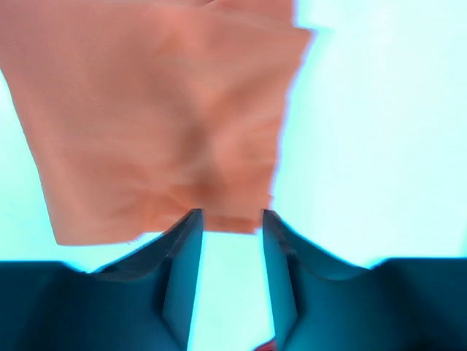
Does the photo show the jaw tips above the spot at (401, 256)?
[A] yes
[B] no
[A] yes

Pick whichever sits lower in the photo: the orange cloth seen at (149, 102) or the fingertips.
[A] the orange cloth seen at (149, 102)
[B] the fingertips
[B] the fingertips

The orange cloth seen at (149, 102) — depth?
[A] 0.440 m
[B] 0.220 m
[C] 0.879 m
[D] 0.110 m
[B] 0.220 m

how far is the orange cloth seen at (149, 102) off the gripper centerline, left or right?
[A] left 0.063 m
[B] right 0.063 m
[A] left 0.063 m

